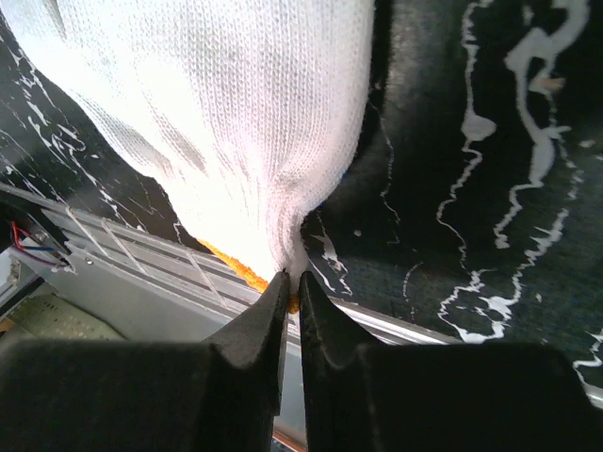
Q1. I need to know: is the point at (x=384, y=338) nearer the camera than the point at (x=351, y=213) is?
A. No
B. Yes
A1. A

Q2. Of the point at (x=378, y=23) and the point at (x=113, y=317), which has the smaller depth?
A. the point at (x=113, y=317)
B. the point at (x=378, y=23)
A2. B

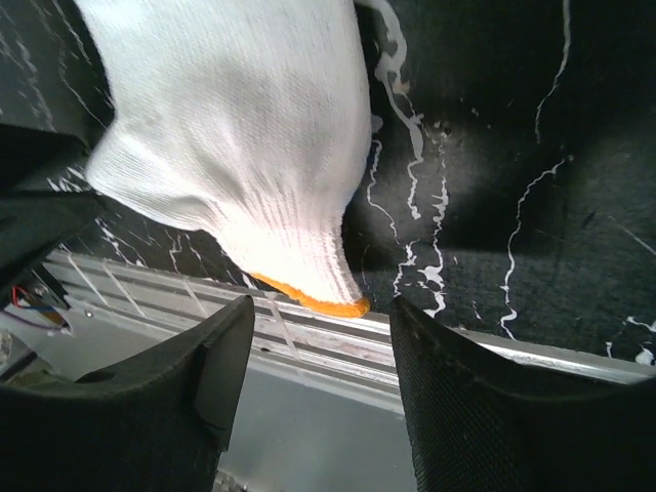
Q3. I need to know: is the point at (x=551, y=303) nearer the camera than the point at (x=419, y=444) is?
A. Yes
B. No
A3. B

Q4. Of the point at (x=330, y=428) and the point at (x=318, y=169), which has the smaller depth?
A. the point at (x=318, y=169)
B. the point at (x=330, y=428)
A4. A

